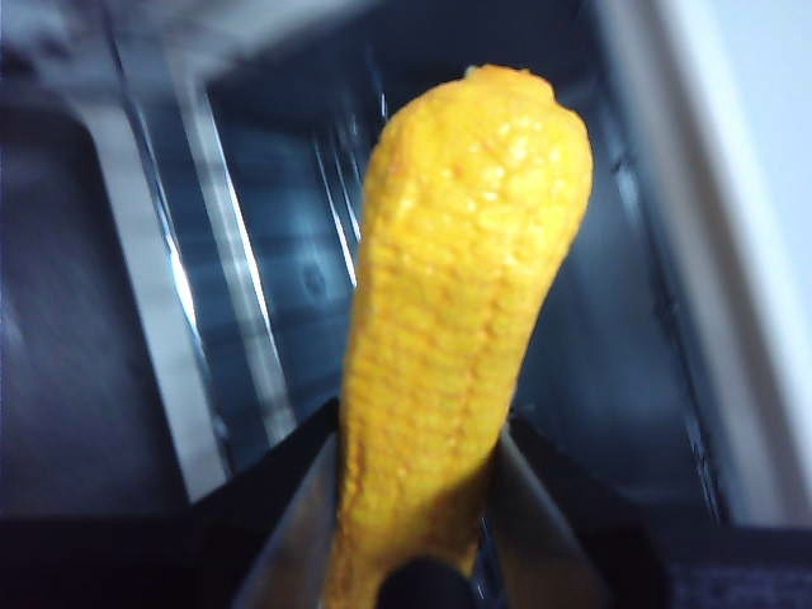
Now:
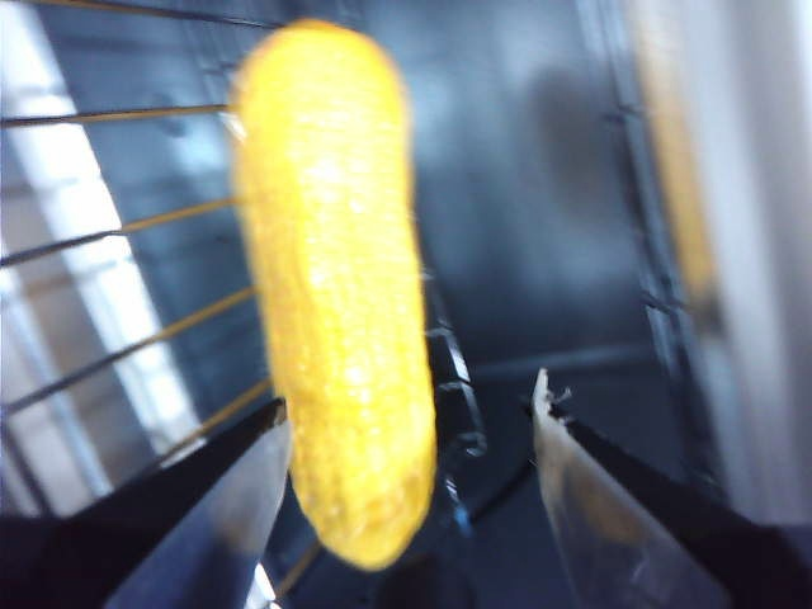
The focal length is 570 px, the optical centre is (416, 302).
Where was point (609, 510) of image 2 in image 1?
on the gripper
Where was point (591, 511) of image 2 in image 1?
on the gripper
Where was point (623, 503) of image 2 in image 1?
on the gripper
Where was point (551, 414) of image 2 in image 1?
on the gripper
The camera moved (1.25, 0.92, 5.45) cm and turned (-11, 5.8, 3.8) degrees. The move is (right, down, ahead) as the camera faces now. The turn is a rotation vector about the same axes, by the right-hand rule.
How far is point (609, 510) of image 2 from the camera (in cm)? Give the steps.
Match in image 1: it moves with the camera, so can't triangulate
Depth: about 7.7 cm
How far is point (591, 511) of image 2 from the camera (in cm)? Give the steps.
Match in image 1: it moves with the camera, so can't triangulate
Depth: about 8.3 cm
